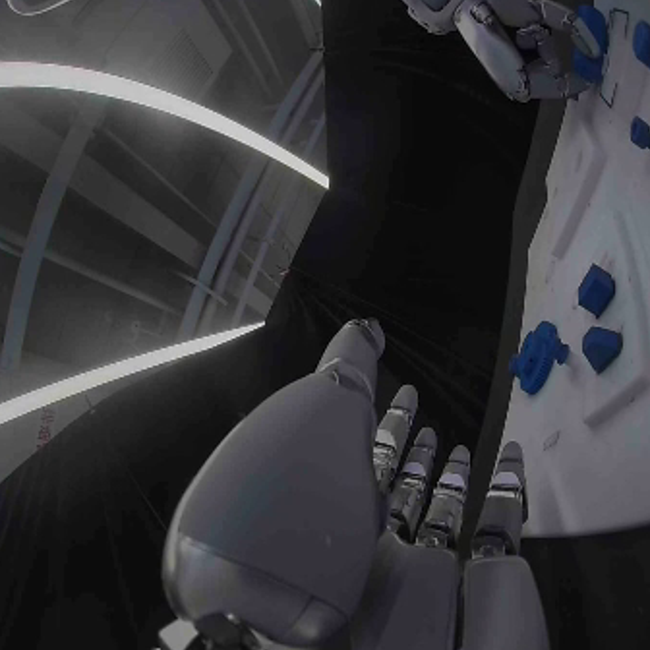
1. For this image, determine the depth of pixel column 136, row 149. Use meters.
about 1.777 m
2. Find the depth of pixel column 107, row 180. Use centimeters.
about 163.0 cm
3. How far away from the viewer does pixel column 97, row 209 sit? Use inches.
about 64.9 in
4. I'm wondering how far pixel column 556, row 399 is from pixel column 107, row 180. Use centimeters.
about 264.3 cm
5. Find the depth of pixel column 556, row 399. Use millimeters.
about 134 mm
